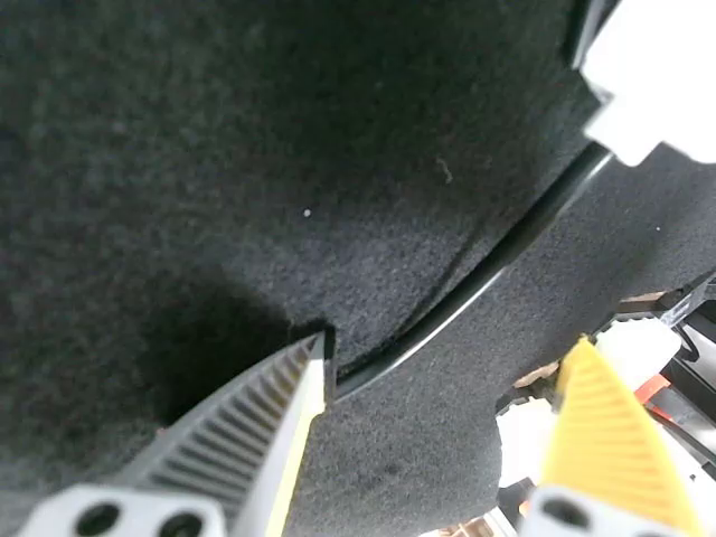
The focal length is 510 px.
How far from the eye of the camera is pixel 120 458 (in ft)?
0.413

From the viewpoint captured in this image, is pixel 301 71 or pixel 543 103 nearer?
pixel 301 71

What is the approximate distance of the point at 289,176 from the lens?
0.100 metres

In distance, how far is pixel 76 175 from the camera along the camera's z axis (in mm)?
80

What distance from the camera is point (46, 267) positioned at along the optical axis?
0.284 ft

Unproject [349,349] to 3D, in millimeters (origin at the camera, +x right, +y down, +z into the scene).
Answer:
(1, 26, 149)

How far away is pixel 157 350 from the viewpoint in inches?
4.36

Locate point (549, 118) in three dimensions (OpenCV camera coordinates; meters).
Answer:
(0.051, -0.036, 0.127)

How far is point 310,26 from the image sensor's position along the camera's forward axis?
83 millimetres

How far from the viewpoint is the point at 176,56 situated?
0.250ft

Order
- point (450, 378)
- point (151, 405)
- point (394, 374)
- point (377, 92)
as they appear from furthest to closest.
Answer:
point (450, 378), point (394, 374), point (151, 405), point (377, 92)

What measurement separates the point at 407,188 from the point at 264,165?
37 millimetres

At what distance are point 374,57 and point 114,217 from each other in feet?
0.176

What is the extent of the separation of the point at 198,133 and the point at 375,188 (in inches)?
1.65

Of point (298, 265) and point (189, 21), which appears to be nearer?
point (189, 21)

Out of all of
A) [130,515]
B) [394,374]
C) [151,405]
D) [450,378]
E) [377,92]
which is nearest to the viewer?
[130,515]

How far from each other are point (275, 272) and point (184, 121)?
0.041 metres

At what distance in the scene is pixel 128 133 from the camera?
0.080 meters

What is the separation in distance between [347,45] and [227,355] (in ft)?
0.247

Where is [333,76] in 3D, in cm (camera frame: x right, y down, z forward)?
(-0.2, -3.3, 9.1)

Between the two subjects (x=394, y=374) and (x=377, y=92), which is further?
(x=394, y=374)

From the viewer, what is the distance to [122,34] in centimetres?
7.1

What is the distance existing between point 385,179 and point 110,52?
0.196ft
